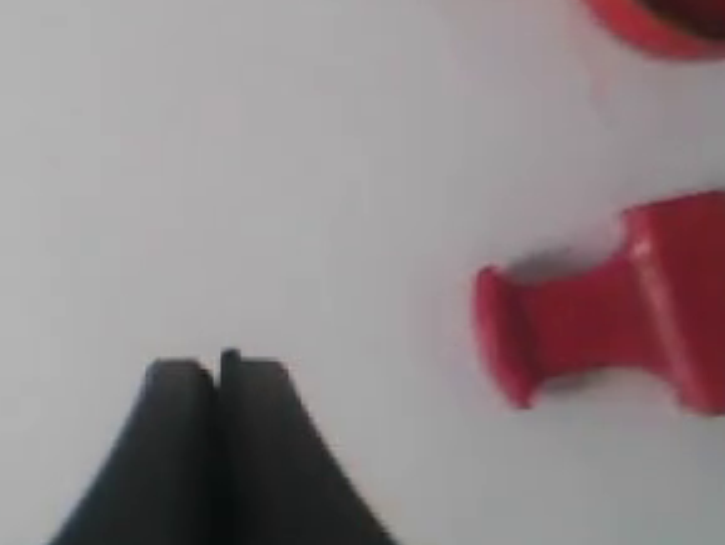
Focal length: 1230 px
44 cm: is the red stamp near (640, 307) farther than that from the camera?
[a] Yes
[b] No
b
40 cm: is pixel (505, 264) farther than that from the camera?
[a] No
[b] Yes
a
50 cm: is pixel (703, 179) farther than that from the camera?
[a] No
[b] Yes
a
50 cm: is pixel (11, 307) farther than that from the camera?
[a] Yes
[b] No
b
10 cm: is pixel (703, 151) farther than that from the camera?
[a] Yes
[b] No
a
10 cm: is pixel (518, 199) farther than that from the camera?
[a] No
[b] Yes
b
